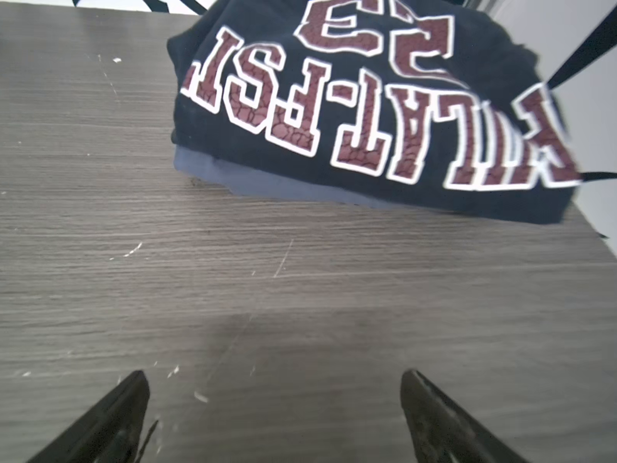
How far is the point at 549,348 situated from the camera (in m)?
0.161

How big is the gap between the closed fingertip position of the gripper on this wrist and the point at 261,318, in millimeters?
50

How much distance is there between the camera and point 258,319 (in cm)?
14.0

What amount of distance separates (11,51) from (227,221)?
0.304 m

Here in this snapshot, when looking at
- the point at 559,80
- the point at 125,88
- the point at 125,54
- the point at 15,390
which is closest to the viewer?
the point at 15,390

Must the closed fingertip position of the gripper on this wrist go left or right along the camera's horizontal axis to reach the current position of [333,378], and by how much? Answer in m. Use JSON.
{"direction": "right", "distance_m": 0.024}

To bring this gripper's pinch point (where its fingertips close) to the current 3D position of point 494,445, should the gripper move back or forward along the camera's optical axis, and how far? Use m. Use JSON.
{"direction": "back", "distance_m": 0.031}

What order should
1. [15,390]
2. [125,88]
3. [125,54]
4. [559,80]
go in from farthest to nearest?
[559,80] > [125,54] > [125,88] > [15,390]

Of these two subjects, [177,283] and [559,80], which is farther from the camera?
[559,80]

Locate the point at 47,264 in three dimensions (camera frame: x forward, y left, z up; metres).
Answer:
(0.134, 0.153, -0.018)

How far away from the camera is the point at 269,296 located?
5.82 inches

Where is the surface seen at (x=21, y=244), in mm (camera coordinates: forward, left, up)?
(137, 174, -7)

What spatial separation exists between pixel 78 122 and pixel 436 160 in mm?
269

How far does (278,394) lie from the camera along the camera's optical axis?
125 millimetres

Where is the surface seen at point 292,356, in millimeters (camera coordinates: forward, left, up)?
(134, 9, -61)

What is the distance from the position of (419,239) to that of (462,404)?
0.089m

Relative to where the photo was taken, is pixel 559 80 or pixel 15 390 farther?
pixel 559 80

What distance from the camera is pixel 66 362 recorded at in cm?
11.4

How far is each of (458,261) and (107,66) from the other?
1.145 ft

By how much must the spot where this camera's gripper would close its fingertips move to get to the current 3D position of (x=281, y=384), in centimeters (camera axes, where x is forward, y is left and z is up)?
(3.4, 0.2, -2.0)

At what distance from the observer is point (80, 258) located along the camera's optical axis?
0.139 meters

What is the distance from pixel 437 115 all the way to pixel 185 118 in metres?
0.150

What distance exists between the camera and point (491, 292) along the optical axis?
174mm

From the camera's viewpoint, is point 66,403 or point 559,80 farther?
point 559,80

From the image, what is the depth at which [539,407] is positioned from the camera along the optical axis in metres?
0.144

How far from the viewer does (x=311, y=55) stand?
0.167m

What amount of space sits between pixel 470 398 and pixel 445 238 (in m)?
0.090
